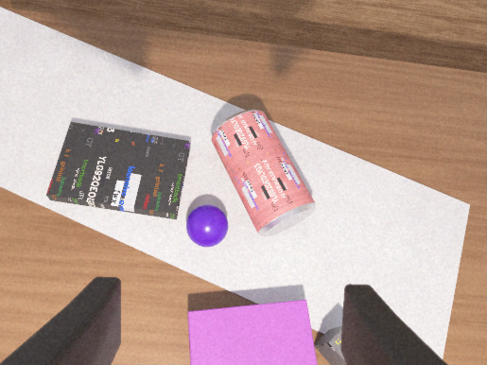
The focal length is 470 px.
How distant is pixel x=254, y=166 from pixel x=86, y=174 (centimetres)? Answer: 17.6 cm.
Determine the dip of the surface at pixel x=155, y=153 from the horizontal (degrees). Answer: 0°.
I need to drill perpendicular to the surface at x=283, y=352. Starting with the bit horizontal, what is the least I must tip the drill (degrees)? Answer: 90°.
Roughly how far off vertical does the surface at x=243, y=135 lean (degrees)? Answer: 73°.
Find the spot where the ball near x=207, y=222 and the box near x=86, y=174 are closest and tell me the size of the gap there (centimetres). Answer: 1.2 cm.
